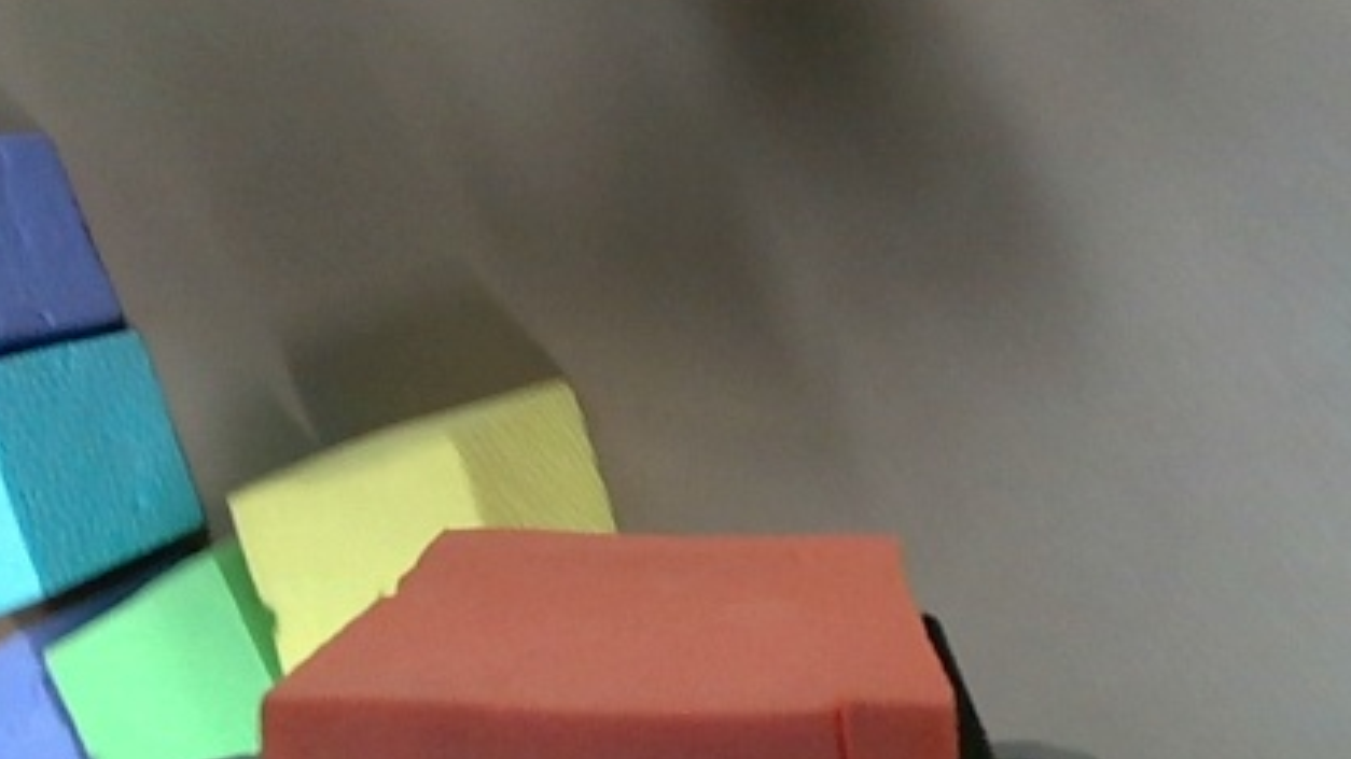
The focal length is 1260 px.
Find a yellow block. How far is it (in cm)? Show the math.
Position in the image: (331, 531)
Edges: (258, 582), (587, 439)
Span in pixels = √((587 − 258)² + (582 − 439)²) = 359 px
True span ≈ 7.9 cm
Distance from the camera = focal length × true span / span in pixels = 1260 × 7.9 / 359 = 27.7 cm
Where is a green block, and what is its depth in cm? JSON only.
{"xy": [166, 676], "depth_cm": 28.0}
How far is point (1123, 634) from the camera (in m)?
0.281
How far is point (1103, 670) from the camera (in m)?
0.283
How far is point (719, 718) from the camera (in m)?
0.104
